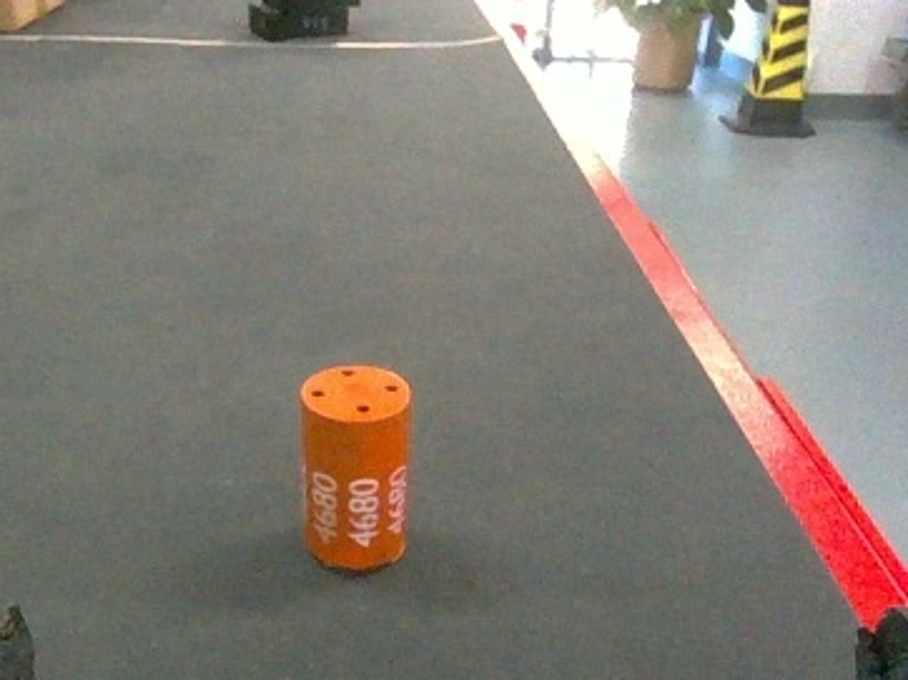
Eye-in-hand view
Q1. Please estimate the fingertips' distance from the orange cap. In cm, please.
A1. 30.0 cm

